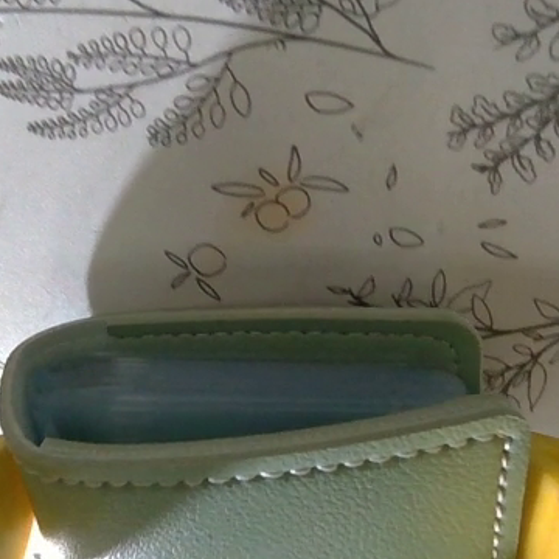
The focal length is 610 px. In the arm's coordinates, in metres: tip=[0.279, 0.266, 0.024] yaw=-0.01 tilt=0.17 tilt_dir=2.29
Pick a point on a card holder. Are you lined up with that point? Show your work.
Card holder: at (261, 497)
Where the gripper would land: (257, 463)
Offset right in the picture ≈ 0.003 m
Offset up in the picture ≈ 0.010 m (as if seen from straight overhead; perspective puts the point's pixel below the landing spot)
Picture right, in the arm's axes = (cos(yaw), sin(yaw)) = (cos(-0.01), sin(-0.01)) = (1.000, -0.010)
Picture up, in the arm's axes = (-sin(yaw), cos(yaw)) = (0.010, 1.000)
Move = offset right × picture right + offset up × picture up = 0.003 × (1.000, -0.010) + 0.010 × (0.010, 1.000) = (0.003, 0.010) m
New position = tip + move = (0.279, 0.266) + (0.003, 0.010) = (0.282, 0.276) m
Length of the move = √(0.003² + 0.010²) = 0.010 m
Lined up (within 0.02 m)? 0.010 < 0.02, so yes
